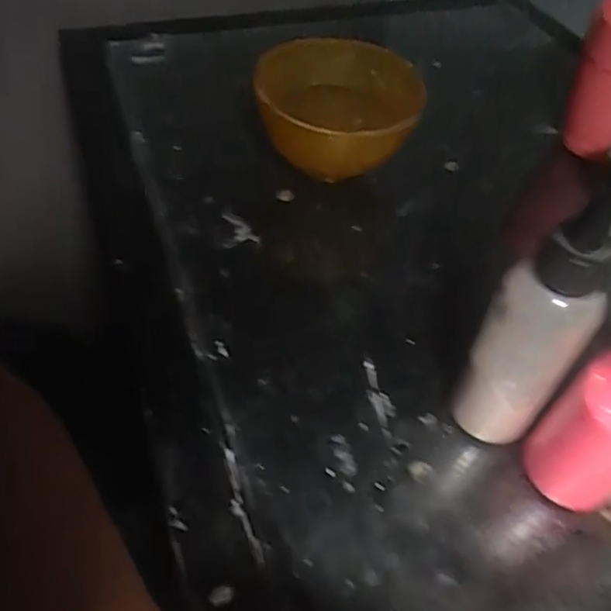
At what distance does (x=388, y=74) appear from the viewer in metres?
0.388

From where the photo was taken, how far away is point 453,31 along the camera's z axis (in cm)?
56.8

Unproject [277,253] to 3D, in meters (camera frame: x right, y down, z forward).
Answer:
(-0.017, -0.032, 0.351)

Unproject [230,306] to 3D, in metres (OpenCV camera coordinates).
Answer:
(-0.042, 0.001, 0.324)

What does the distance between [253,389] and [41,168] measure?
0.400m

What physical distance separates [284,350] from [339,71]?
0.672ft

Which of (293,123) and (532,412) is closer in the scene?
(532,412)

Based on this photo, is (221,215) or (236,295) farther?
(221,215)

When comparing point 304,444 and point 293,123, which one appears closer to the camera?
point 304,444

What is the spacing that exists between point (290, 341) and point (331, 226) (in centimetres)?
9.0

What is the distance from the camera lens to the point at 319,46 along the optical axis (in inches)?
15.00

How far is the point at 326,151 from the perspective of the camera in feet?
1.151

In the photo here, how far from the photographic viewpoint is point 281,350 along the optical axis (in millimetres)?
311

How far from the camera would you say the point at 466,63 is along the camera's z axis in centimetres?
55.3

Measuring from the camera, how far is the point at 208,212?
372 mm

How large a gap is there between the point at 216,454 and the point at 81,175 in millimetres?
388

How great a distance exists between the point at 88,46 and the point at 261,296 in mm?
308

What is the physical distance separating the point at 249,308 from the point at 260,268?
2.9 centimetres

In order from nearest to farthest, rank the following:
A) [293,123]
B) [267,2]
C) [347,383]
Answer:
[347,383] < [293,123] < [267,2]

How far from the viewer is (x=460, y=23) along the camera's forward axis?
1.895ft

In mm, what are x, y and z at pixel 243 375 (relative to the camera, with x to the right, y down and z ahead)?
(-33, 37, 297)

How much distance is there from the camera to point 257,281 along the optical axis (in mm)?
335

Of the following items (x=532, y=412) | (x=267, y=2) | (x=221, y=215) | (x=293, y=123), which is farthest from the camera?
(x=267, y=2)
